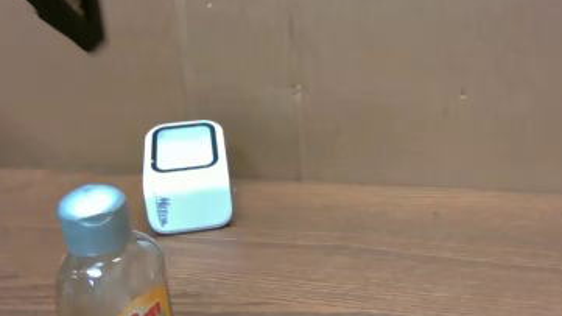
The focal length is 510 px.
Operator: camera to the spot at column 505, row 59 distance pls
(1) 21.2 inches
(2) 10.1 inches
Robot: 1
Operator: In the actual world, the spot at column 7, row 91 is how far from the spot at column 505, row 59?
(1) 43.0 inches
(2) 70.3 inches
(3) 26.3 inches
(4) 16.1 inches
Robot: 3
Operator: camera to the spot at column 540, row 266 distance pls
(1) 17.2 inches
(2) 10.7 inches
Robot: 1
Operator: The spot at column 470, row 279 nearer to the lens than the spot at column 7, row 91?
(1) Yes
(2) No
Robot: 1
Operator: Between the spot at column 156, row 210 and the spot at column 193, row 294, how far is it?
(1) 5.0 inches
(2) 8.6 inches
Robot: 1
Operator: So how far away from us is the spot at column 156, row 210 in this picture?
(1) 13.9 inches
(2) 20.9 inches
(3) 9.2 inches
(4) 6.1 inches
Robot: 2
